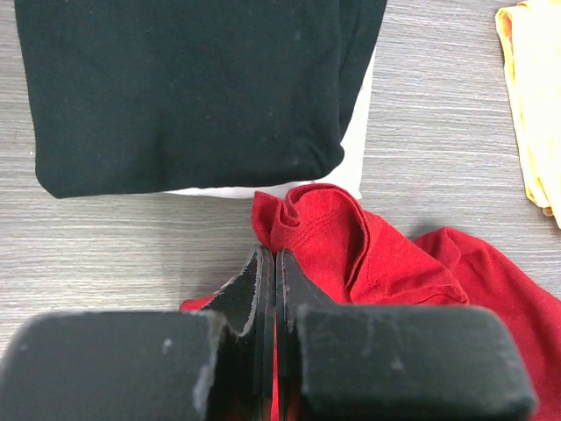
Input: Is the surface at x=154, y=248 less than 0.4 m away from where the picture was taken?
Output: yes
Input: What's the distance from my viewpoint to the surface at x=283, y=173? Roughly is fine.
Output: 0.24 m
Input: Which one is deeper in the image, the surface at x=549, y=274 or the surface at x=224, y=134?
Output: the surface at x=549, y=274
